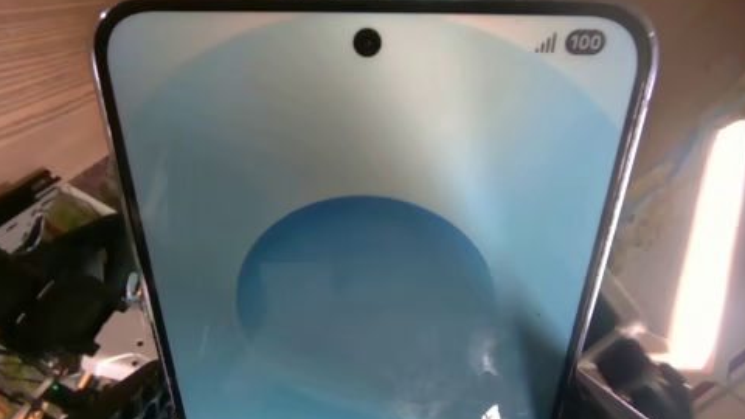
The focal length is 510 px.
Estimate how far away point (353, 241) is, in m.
0.075
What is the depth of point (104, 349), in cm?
45.4
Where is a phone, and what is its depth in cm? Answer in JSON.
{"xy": [374, 143], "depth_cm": 6.8}
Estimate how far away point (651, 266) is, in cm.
287.9
